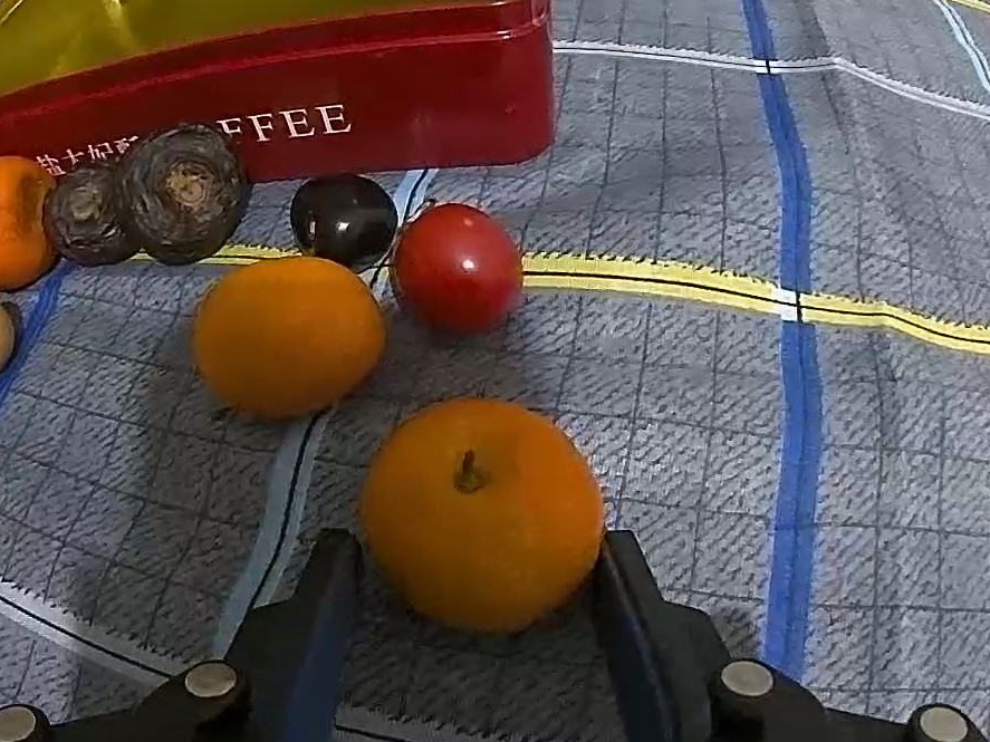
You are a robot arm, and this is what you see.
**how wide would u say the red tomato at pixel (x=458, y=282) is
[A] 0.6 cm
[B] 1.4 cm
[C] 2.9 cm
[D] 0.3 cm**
C

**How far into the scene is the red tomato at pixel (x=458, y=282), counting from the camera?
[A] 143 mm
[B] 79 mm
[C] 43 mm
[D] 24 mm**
A

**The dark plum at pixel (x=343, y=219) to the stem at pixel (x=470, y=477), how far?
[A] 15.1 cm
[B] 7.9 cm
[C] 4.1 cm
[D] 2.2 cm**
B

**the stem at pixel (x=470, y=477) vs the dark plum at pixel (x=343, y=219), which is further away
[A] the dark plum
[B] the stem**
A

